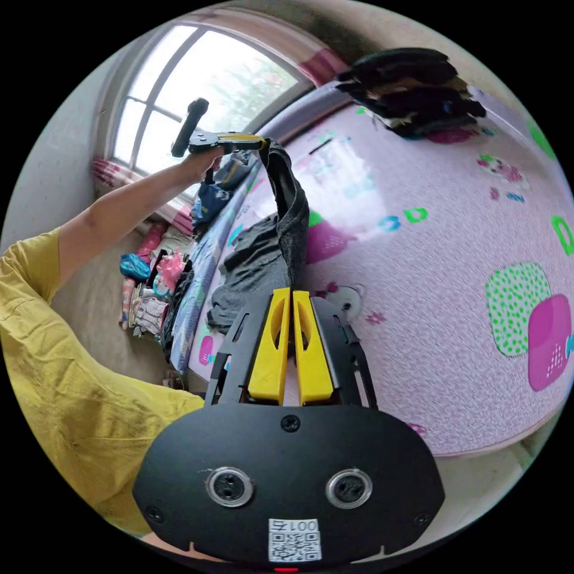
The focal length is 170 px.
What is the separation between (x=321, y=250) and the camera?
1.264 feet

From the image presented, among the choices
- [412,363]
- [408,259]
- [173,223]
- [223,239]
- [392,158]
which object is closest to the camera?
[412,363]

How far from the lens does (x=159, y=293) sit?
62.55 inches

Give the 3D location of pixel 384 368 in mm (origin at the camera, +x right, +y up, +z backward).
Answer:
(142, -111, -212)

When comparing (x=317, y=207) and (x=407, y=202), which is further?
(x=317, y=207)

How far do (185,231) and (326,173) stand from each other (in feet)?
8.643

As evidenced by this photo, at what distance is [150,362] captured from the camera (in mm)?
2215

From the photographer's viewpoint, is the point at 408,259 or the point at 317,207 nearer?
the point at 408,259

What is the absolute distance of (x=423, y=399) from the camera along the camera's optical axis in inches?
6.08

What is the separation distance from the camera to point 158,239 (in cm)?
230.4

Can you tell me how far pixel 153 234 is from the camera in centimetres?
225.8

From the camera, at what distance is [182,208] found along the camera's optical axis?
2.103 m

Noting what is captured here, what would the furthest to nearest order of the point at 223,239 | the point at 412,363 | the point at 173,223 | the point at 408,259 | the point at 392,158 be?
1. the point at 173,223
2. the point at 223,239
3. the point at 392,158
4. the point at 408,259
5. the point at 412,363

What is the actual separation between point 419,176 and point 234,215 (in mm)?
1080

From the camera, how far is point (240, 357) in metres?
0.071

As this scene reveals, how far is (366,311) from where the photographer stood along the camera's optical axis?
264 mm

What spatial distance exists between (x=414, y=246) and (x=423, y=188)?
158mm

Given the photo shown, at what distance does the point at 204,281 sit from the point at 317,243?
2.419 ft

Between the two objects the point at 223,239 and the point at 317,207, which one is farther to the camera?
the point at 223,239

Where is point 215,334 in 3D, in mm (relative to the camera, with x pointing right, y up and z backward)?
(-291, -163, -615)

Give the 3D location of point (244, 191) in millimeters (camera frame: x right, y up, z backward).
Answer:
(-349, 788, -1137)

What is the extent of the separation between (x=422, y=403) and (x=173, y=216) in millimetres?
3122

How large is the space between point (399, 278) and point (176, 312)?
1.324 m
